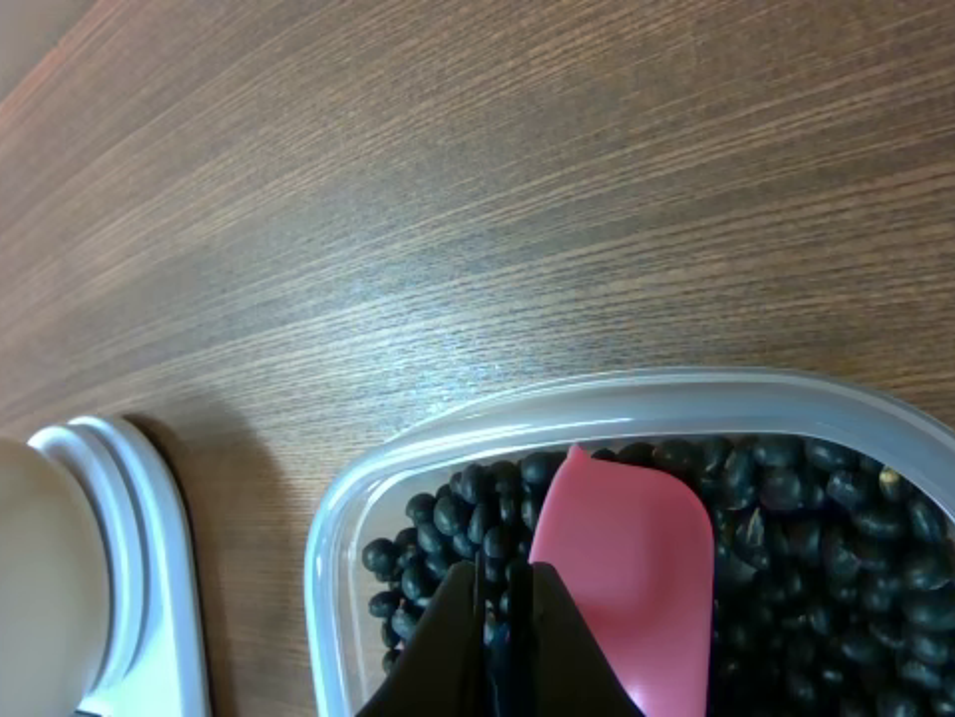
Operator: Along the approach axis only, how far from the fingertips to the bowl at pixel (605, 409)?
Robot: 40 mm
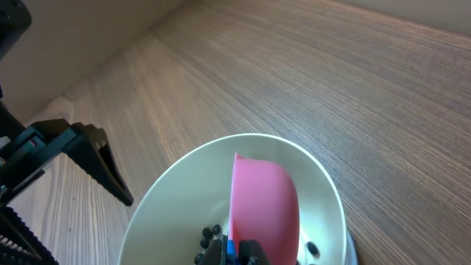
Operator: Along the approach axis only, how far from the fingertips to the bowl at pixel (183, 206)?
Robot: 146 mm
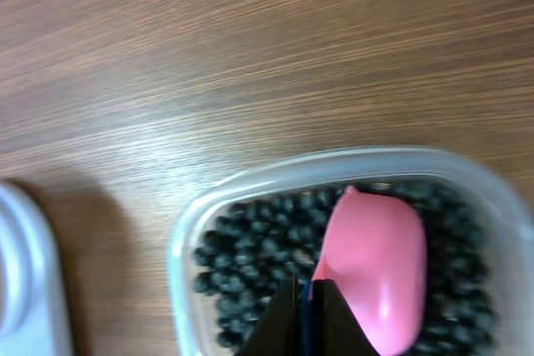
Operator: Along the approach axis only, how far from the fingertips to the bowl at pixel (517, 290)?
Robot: 65 mm
